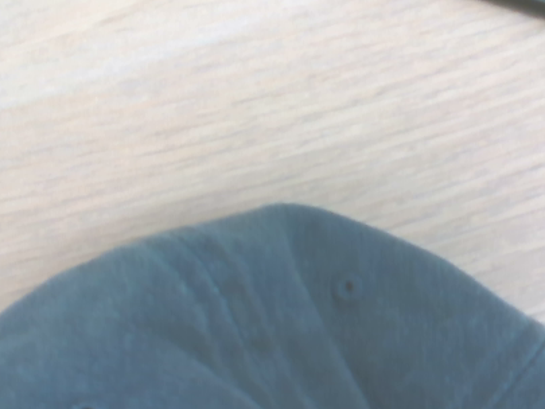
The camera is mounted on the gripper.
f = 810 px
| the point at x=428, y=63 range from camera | 22.9cm. |
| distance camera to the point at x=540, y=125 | 22.6cm. |
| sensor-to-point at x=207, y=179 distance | 22.4cm. |
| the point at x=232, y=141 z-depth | 22.6cm. |
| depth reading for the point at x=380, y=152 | 22.5cm. |
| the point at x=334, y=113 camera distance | 22.7cm. |
